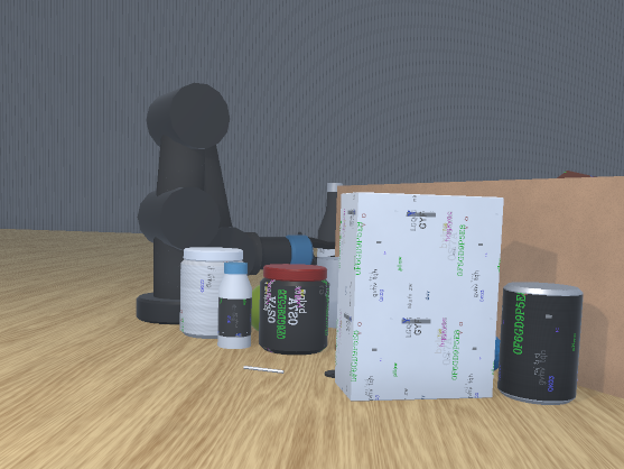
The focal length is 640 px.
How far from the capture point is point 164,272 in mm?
980

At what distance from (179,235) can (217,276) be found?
0.456ft

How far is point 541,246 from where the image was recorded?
727mm

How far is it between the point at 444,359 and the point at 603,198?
23.7 centimetres

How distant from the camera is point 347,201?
62.5 centimetres

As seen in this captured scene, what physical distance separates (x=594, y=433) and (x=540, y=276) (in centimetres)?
23.3

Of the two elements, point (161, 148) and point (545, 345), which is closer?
point (545, 345)

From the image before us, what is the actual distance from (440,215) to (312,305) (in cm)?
23.6

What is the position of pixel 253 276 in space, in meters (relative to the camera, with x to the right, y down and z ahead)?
(-0.154, 0.111, 1.684)

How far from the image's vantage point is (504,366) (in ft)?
2.055

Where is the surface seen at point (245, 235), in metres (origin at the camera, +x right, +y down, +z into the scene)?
(-0.109, 0.001, 1.052)

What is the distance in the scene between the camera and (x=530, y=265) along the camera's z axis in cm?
74.0

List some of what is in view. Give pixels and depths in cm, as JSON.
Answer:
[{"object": "jar", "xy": [294, 309], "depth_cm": 77.2}, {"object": "can", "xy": [540, 342], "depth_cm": 60.0}, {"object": "box", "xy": [417, 295], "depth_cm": 60.3}]

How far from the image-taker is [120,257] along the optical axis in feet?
7.094

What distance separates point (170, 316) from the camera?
0.953 m

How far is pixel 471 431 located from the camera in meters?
0.522
